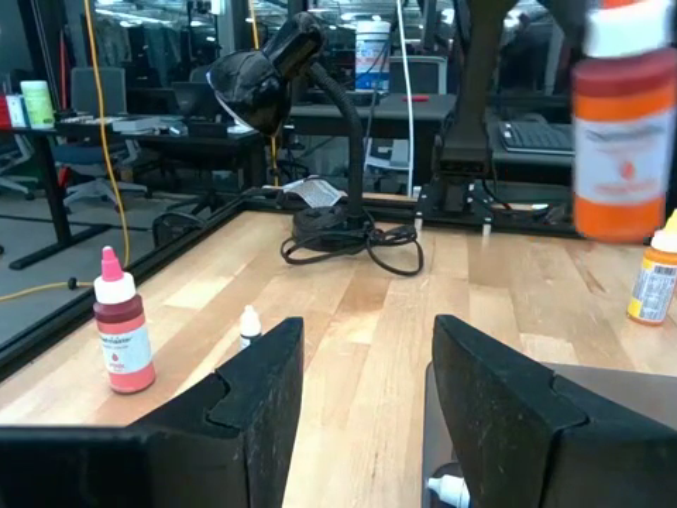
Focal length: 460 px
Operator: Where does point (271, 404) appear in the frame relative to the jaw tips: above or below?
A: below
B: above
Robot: A
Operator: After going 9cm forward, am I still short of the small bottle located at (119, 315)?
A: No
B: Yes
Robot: B
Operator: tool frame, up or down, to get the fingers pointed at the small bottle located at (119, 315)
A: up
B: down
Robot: B
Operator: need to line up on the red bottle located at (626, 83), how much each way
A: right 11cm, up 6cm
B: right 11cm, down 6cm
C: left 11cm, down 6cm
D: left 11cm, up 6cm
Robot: A
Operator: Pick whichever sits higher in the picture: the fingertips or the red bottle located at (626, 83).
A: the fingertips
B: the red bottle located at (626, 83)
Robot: B
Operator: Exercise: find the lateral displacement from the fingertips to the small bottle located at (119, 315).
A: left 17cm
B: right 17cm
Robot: A
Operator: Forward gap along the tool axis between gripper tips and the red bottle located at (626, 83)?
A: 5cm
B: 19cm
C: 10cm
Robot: C
